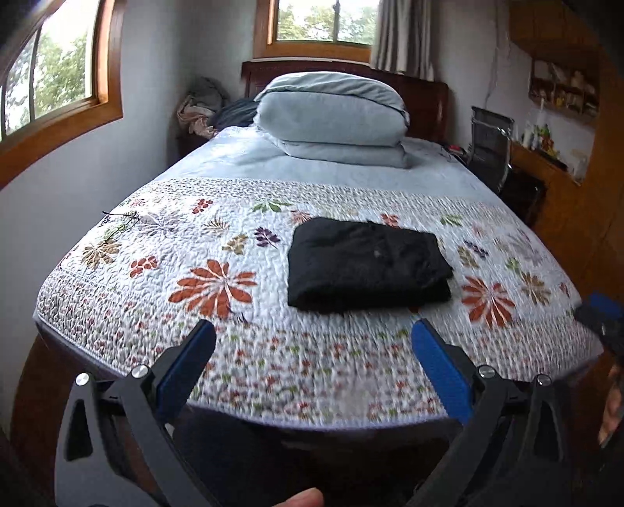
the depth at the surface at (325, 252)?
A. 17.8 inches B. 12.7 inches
A. 17.8 inches
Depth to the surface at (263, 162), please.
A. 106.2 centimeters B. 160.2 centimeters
A. 106.2 centimeters
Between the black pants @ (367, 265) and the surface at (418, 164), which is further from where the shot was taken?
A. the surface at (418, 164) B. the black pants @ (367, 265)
A. the surface at (418, 164)
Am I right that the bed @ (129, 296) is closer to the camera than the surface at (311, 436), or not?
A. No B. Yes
A. No
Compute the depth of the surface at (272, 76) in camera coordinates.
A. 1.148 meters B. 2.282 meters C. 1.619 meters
C. 1.619 meters
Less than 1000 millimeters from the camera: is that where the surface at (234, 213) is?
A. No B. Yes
B. Yes
